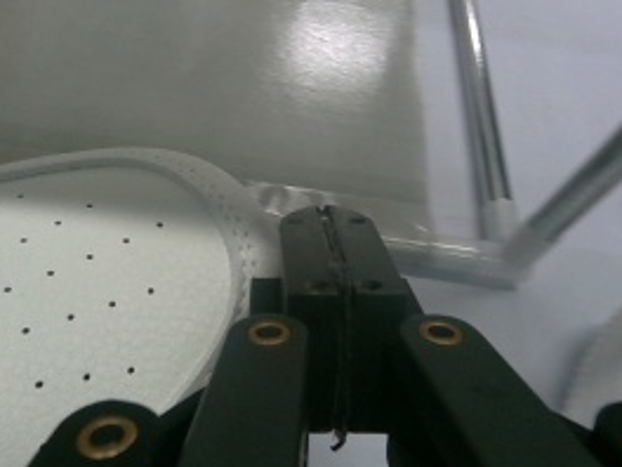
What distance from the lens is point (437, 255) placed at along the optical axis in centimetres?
17.3

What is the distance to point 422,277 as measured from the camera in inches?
6.80

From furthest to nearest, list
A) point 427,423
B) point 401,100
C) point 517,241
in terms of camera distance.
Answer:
point 401,100 → point 517,241 → point 427,423

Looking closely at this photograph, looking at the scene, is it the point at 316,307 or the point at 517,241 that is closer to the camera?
the point at 316,307

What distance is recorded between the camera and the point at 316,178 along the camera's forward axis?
0.604ft

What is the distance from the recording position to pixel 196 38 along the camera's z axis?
213mm

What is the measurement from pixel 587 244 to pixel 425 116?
0.08 metres

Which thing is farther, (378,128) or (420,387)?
(378,128)

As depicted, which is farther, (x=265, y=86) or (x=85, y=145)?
(x=265, y=86)

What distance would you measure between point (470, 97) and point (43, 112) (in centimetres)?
17.1

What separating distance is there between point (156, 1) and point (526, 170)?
17.3 centimetres

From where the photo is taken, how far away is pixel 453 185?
0.19 m

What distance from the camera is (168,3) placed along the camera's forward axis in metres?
0.22

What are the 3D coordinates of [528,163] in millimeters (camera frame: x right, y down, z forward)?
(85, -28, 206)

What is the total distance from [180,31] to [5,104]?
7.7 centimetres

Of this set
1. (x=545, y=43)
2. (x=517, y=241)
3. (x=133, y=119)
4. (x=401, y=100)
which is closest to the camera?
(x=517, y=241)

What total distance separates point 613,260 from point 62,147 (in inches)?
7.82

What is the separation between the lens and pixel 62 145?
0.568 feet

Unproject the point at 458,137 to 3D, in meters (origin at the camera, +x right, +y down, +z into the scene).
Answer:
(0.058, -0.038, 0.208)

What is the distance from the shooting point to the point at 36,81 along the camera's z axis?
0.612 ft

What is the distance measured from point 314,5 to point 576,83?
0.12 metres

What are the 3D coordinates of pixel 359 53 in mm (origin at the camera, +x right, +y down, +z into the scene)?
(21, -79, 225)

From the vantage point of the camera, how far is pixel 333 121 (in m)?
0.20
